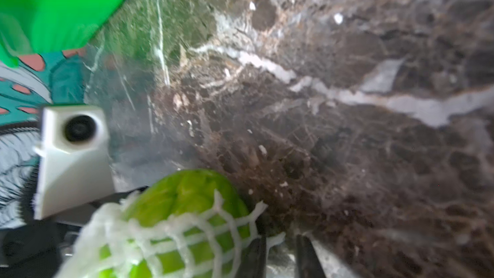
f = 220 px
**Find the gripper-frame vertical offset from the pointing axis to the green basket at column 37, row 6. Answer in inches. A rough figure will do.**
Move the gripper 3 inches up.

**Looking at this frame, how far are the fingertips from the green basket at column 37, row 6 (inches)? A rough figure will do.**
Distance is 10 inches.

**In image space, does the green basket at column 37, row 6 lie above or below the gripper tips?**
In the shot, the green basket at column 37, row 6 is above the gripper tips.

